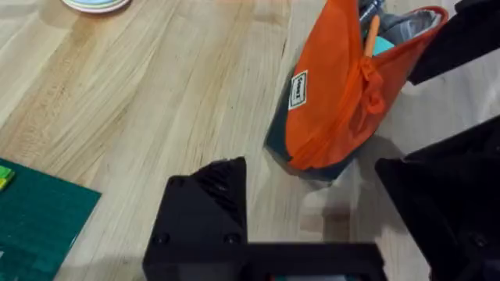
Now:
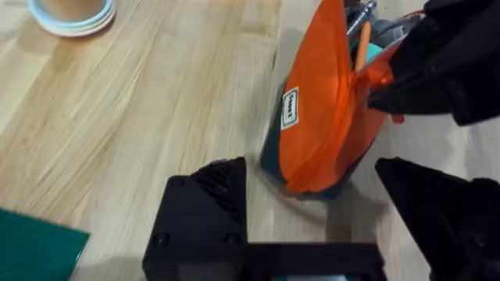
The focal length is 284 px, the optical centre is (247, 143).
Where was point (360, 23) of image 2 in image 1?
[370, 15]
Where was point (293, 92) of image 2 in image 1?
[302, 75]
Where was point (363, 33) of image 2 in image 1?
[372, 26]
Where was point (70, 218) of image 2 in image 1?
[84, 178]
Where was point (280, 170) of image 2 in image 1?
[285, 146]
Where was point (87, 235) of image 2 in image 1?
[99, 194]
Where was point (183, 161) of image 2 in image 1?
[192, 135]
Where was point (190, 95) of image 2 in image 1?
[201, 74]
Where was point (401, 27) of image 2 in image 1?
[408, 22]
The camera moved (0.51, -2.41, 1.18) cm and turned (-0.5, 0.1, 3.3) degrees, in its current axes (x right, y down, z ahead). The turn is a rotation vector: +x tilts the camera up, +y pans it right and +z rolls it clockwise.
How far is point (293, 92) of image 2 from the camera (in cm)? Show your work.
Same point in image 1: (302, 75)
Lens distortion: small
Corrected for the turn = (302, 75) rotated by (0.5, -0.1, -3.3) degrees = (298, 69)
Shift in y = 69 - 92 = -23 px
Pixels from centre = 69 - 143 = -74 px
Depth = (focal length · move down - pixels from centre · move ahead) / shift = (284 · (-2.41) - (-74) · 1.18) / (-23) = (-684.44 - (-87.32)) / (-23) = -597.12 / (-23) = 26.0 cm
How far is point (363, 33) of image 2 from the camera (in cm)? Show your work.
Same point in image 1: (372, 26)
Lens distortion: small
Corrected for the turn = (372, 26) rotated by (0.5, -0.1, -3.3) degrees = (365, 16)
Shift in y = 16 - 33 = -17 px
Pixels from centre = 16 - 143 = -127 px
Depth = (focal length · move down - pixels from centre · move ahead) / shift = (284 · (-2.41) - (-127) · 1.18) / (-17) = (-684.44 - (-149.86)) / (-17) = -534.58 / (-17) = 31.4 cm
